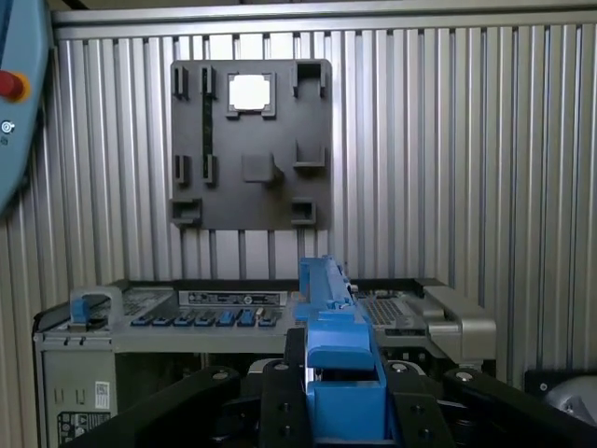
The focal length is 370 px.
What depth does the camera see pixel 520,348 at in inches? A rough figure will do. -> 19
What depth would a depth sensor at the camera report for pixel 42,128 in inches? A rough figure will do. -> 19
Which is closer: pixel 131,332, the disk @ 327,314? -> disk @ 327,314
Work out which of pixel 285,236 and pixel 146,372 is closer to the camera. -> pixel 146,372
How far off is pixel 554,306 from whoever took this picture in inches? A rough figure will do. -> 19
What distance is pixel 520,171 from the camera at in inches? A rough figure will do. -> 19
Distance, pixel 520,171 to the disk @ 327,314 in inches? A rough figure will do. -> 18
